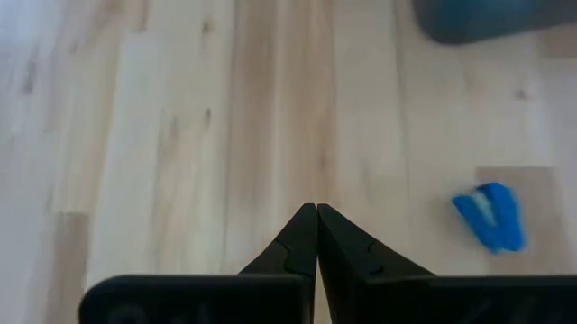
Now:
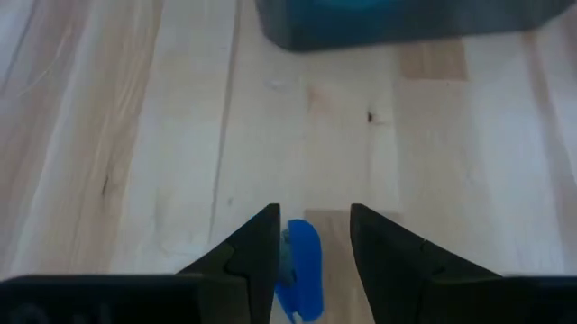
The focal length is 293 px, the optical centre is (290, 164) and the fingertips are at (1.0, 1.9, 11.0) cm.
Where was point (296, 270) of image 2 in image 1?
[500, 217]
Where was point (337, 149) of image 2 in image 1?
[496, 121]
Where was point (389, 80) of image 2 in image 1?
[533, 63]
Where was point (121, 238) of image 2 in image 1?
[342, 197]
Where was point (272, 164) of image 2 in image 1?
[445, 134]
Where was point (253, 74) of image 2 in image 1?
[417, 64]
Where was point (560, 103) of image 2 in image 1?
out of view
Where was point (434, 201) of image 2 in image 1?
out of view
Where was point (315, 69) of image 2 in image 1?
[468, 57]
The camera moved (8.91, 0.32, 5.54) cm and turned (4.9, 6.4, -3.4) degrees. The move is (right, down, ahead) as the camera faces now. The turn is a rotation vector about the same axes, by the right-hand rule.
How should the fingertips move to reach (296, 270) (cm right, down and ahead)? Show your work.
In image 1: (500, 217)
Lens distortion: small
With the camera's turn undone = (500, 217) rotated by (-4.9, -6.4, 3.4) degrees = (454, 250)
Shift in x = 454 − 296 = 158 px
Pixels from centre = 454 − 290 = 164 px
Depth = (focal length × move right − pixels from centre × move ahead) ÷ shift = (293 × 8.91 − 164 × 5.54) ÷ 158 = (2610.63 − 908.56) ÷ 158 = 1702.07 ÷ 158 = 10.8 cm
Right of the camera = (x − centre x) × depth ÷ focal length = (296 − 290) × 10.8 ÷ 293 = 0.2 cm
Down from the camera = (y − centre y) × depth ÷ focal length = (270 − 164) × 10.8 ÷ 293 = 3.9 cm
Offset = (right, down, depth) − fingertips = (0.2, 3.9, 10.8) − (1.0, 1.9, 11.0) = (-0.8, 2.0, -0.2) cm
Between the fingers? no
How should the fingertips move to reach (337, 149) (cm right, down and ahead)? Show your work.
In image 1: (496, 121)
Lens distortion: small
With the camera's turn undone = (496, 121) rotated by (-4.9, -6.4, 3.4) degrees = (451, 159)
Shift in x = 451 − 337 = 114 px
Pixels from centre = 451 − 290 = 161 px
Depth = (focal length × move right − pixels from centre × move ahead) ÷ shift = (293 × 8.91 − 161 × 5.54) ÷ 114 = (2610.63 − 891.94) ÷ 114 = 1718.69 ÷ 114 = 15.1 cm
Right of the camera = (x − centre x) × depth ÷ focal length = (337 − 290) × 15.1 ÷ 293 = 2.4 cm
Down from the camera = (y − centre y) × depth ÷ focal length = (149 − 164) × 15.1 ÷ 293 = -0.8 cm
Offset = (right, down, depth) − fingertips = (2.4, -0.8, 15.1) − (1.0, 1.9, 11.0) = (1.4, -2.7, 4.1) cm
Between the fingers? no
